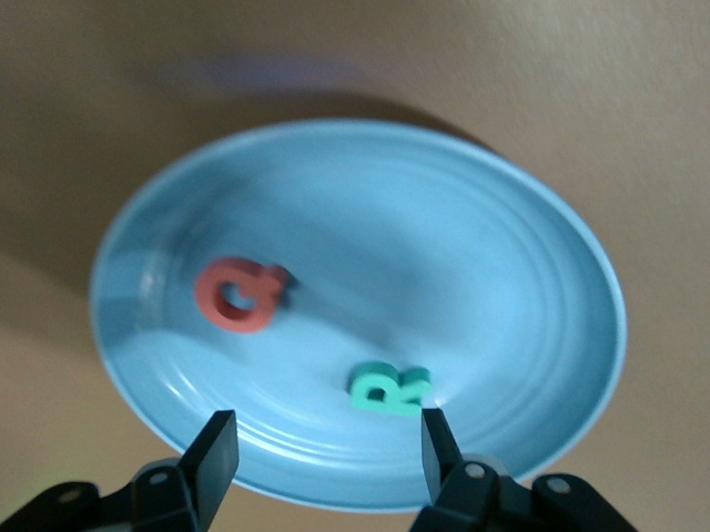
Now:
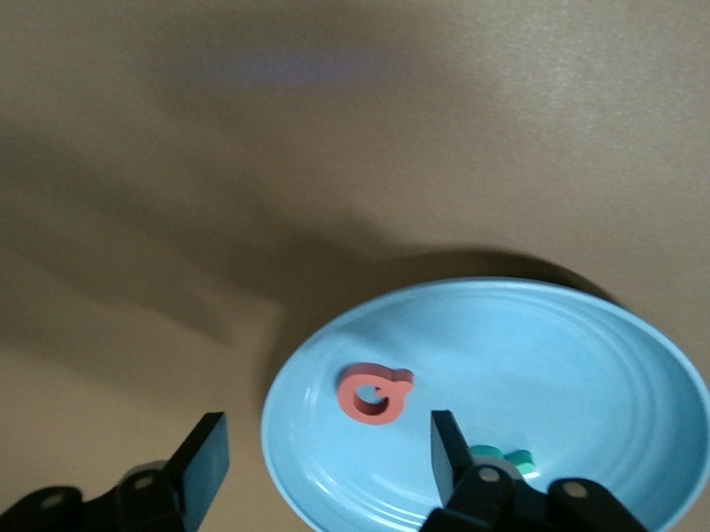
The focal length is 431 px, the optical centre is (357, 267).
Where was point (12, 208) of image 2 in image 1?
out of view
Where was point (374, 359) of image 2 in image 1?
[235, 250]
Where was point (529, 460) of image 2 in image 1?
[428, 379]
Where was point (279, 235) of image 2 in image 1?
[92, 69]
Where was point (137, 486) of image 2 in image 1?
on the gripper
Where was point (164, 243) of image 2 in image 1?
out of view
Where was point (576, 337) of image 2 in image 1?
[476, 221]
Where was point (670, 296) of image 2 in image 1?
[590, 171]
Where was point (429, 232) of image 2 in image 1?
[289, 69]
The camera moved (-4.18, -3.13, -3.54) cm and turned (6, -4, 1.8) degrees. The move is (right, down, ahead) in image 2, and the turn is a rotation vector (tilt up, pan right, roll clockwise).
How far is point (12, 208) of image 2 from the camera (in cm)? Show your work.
Same point in image 1: out of view, so can't triangulate
Depth ≈ 18.7 cm
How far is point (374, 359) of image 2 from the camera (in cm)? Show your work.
Same point in image 1: (235, 250)
Lens distortion: small
Corrected for the turn = (235, 250) rotated by (-6, 4, -1.8) degrees = (267, 298)
Shift in x = 267 - 374 = -107 px
Pixels from centre = 267 - 357 = -90 px
Depth = (focal length × move right - pixels from centre × move ahead) / shift = (431 × (-4.18) - (-90) × (-3.54)) / (-107) = (-1801.58 - 318.6) / (-107) = -2120.18 / (-107) = 19.8 cm
